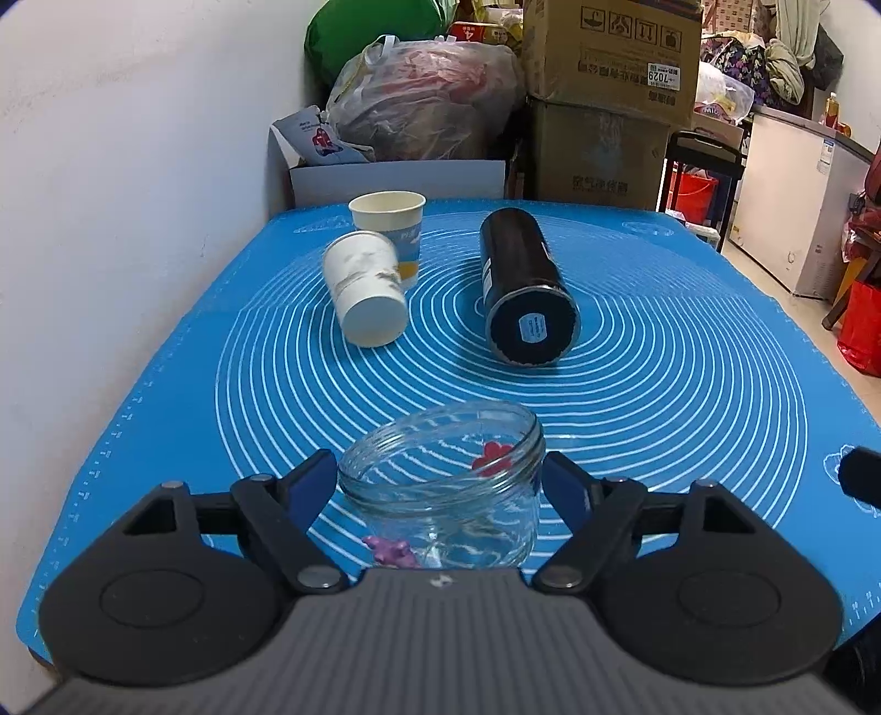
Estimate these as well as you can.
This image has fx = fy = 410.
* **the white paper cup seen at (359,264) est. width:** 51 millimeters.
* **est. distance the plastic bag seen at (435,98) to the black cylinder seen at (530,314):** 513 millimeters.
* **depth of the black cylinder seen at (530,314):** 265 millimeters.
